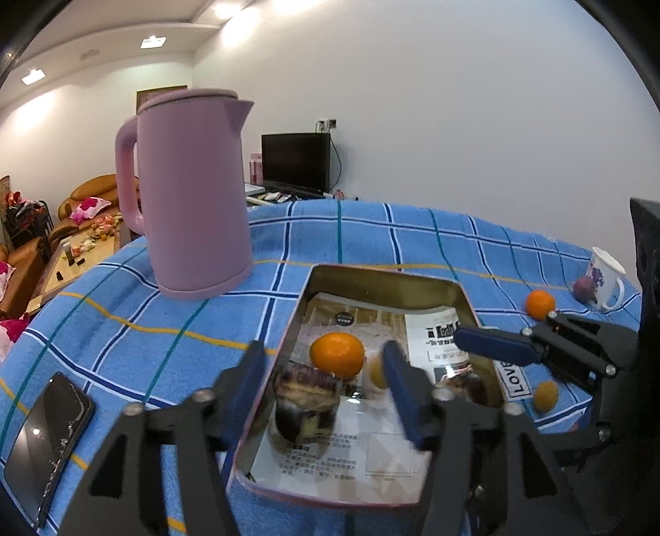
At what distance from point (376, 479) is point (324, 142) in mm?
1772

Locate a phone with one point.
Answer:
(45, 437)

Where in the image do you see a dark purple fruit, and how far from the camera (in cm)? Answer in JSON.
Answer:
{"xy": [305, 406], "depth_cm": 11.8}

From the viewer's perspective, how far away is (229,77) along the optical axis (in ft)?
6.806

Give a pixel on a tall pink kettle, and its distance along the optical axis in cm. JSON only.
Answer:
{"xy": [190, 194], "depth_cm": 21.0}

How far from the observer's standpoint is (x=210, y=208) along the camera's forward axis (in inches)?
8.99

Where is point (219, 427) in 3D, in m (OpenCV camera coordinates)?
(-0.032, 0.045, 0.063)

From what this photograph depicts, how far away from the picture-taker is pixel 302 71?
4.893ft

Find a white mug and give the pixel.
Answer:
[604, 278]

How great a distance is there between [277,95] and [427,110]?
1376 millimetres

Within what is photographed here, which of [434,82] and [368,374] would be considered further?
[434,82]

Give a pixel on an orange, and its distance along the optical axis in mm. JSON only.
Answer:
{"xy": [336, 359], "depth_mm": 166}

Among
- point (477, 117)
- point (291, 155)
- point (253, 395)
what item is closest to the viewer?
point (253, 395)

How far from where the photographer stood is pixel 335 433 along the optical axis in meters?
0.143

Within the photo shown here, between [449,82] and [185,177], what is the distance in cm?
148.2

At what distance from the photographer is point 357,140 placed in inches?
59.09

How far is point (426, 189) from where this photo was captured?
1330 millimetres

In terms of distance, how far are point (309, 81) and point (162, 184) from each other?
6.443ft

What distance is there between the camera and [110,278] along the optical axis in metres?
0.237

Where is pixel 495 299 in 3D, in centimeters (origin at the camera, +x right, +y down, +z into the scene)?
(22.6, 2.2, 27.6)

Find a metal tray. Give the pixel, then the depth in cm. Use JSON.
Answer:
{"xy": [373, 276], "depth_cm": 24.0}

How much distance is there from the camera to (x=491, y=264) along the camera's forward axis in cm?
33.5

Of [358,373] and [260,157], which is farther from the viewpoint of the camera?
[260,157]
